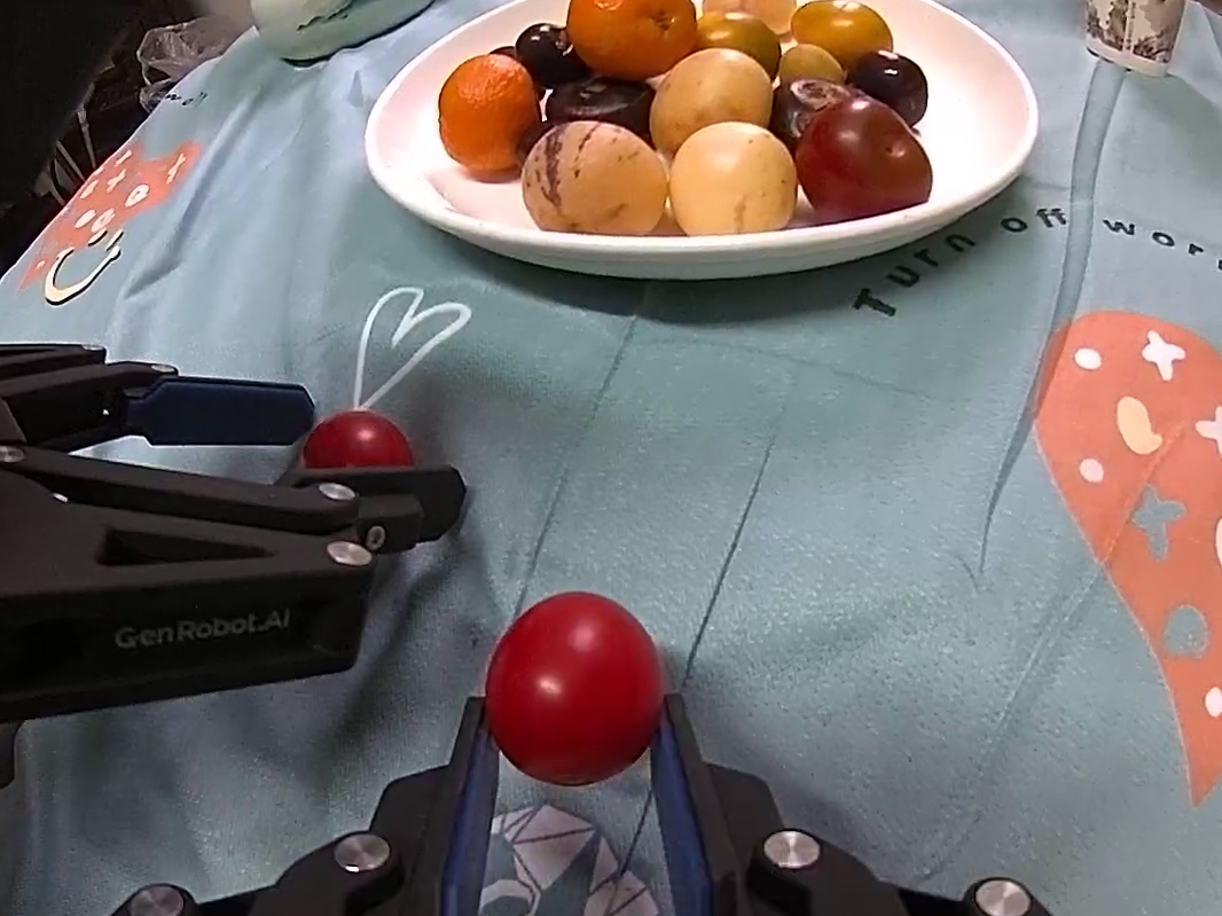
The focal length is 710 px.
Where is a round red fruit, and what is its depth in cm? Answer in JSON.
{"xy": [572, 679], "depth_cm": 10.5}
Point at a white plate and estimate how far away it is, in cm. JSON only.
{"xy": [979, 130], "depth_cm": 19.0}
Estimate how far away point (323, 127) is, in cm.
29.8
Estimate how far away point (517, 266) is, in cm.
21.1
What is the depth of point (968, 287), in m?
0.18
